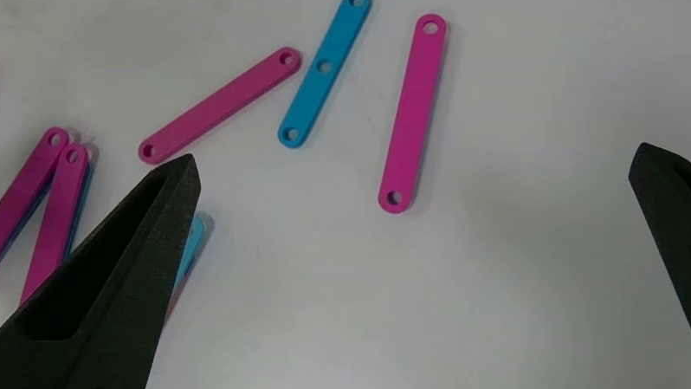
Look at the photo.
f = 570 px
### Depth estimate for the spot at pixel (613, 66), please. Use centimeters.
Roughly 34.6 centimeters from the viewpoint.

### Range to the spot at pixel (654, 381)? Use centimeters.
About 30.7 centimeters.

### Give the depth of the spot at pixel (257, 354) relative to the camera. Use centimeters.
About 35.5 centimeters.

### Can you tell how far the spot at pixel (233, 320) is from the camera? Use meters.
It's about 0.363 meters away.

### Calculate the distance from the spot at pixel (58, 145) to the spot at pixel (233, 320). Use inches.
Straight line: 7.0 inches.

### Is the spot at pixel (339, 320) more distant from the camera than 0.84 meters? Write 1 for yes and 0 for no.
0

